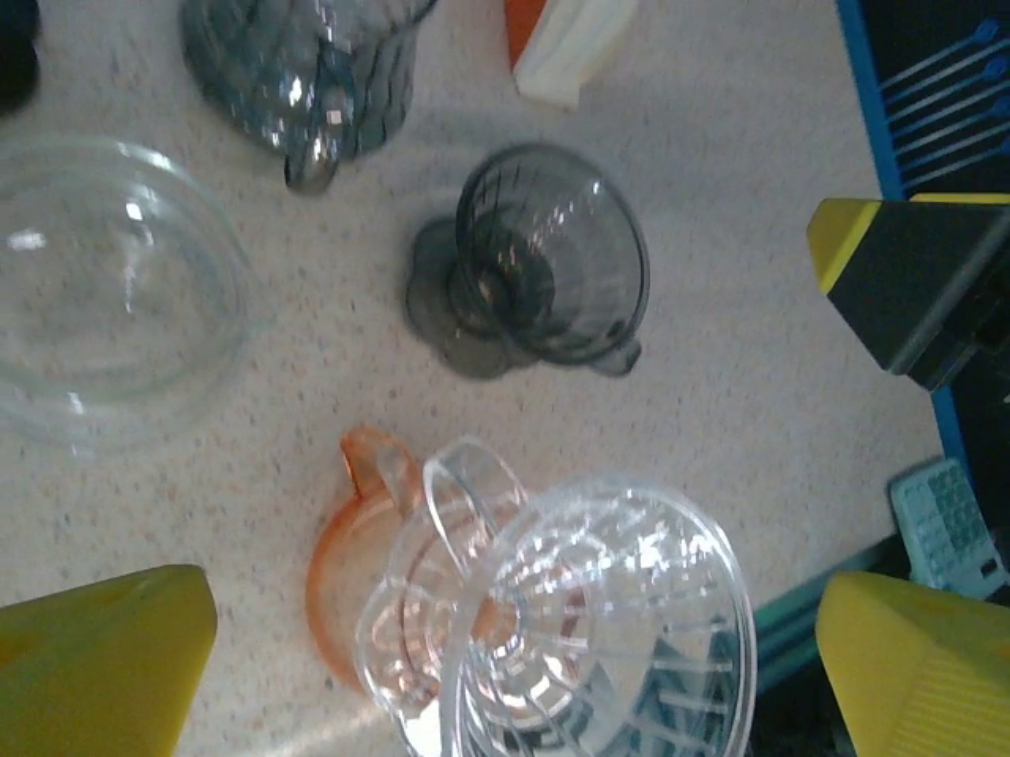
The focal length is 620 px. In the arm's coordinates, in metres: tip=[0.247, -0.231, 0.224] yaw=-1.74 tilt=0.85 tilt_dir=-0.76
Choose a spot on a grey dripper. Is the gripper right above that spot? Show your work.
Grey dripper: at (537, 276)
Spot straight below the gripper: (255, 535)
Gap right in the picture ≈ 0.129 m
Gap up in the picture ≈ 0.138 m
Picture right, in the arm's axes = (cos(yaw), sin(yaw)) = (cos(-1.74), sin(-1.74)) = (-0.168, -0.986)
Picture up, in the arm's axes = (-sin(yaw), cos(yaw)) = (0.986, -0.168)
Move = gap right × picture right + gap up × picture up = 0.129 × (-0.168, -0.986) + 0.138 × (0.986, -0.168) = (0.114, -0.150) m
New position = tip + move = (0.247, -0.231) + (0.114, -0.150) = (0.361, -0.381) m
Length of the move = √(0.114² + (-0.150)²) = 0.188 m
Lined up (within 0.02 m)? 0.188 ≥ 0.02, so no
